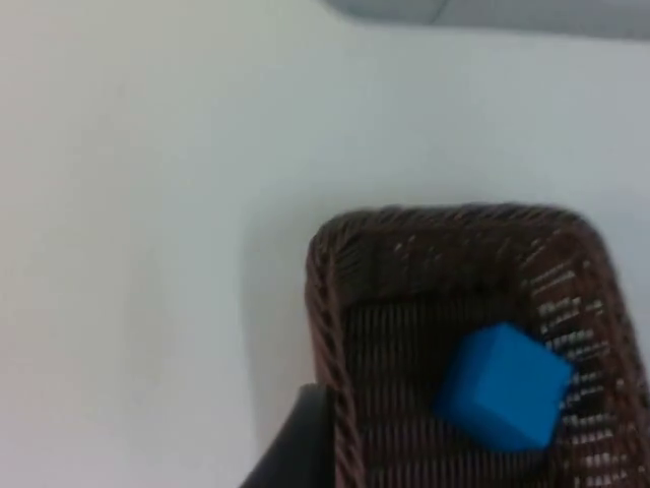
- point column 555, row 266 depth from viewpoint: 40 cm.
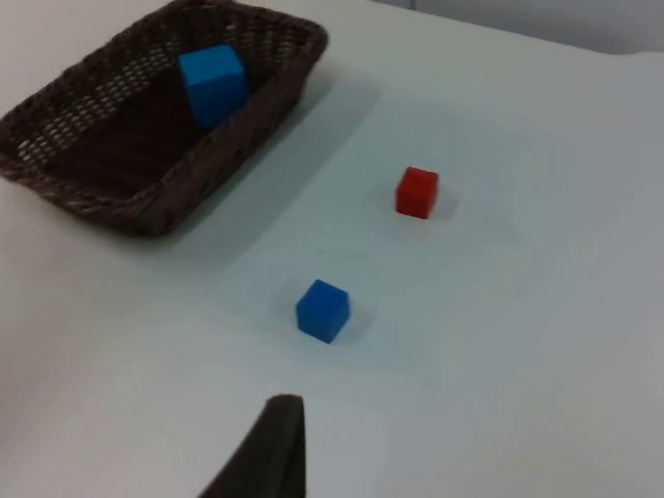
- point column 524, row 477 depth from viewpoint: 39 cm.
